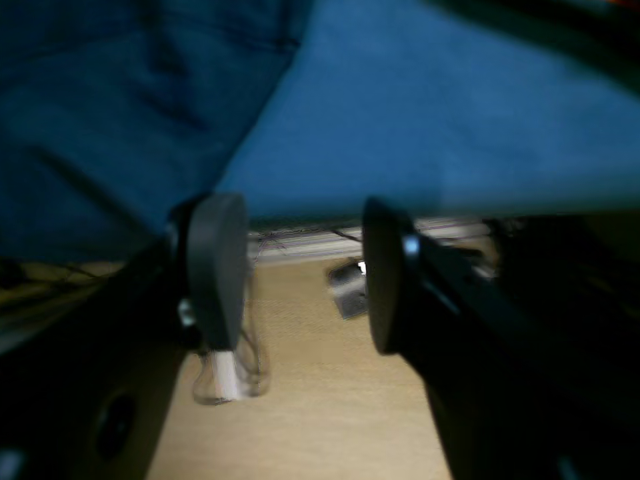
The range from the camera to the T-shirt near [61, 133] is 0.209 m.
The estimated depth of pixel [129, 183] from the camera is 0.209 m.
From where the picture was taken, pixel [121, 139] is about 0.211 m away.
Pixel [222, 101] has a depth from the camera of 0.212 m.
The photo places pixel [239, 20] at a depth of 0.208 m.
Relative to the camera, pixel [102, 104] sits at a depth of 0.212 m.
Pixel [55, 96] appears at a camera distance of 0.212 m.
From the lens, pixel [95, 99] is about 0.212 m away.
